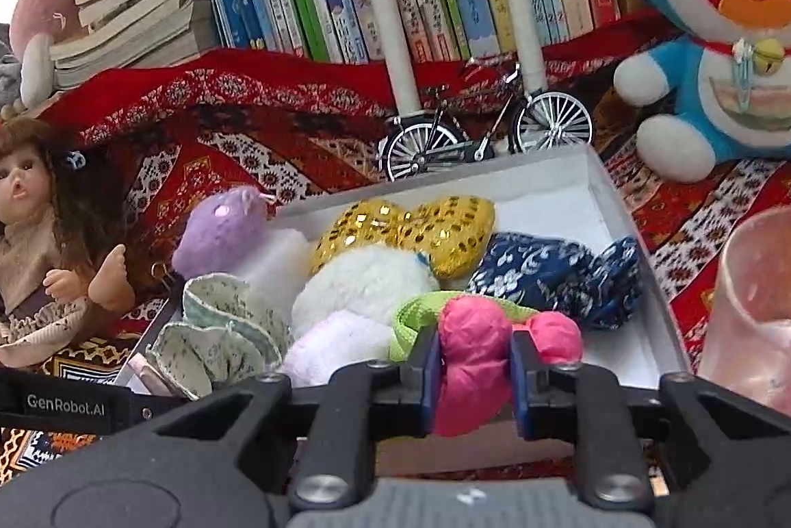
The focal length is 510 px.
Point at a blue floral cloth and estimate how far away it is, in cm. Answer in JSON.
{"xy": [555, 277], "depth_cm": 23.5}
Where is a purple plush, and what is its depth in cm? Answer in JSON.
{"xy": [223, 232], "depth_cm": 27.3}
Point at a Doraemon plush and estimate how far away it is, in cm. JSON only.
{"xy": [753, 16], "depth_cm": 27.4}
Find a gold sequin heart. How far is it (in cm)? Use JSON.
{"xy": [411, 225], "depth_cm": 31.0}
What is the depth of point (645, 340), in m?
0.227
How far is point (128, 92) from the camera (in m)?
0.379
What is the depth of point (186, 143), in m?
0.423
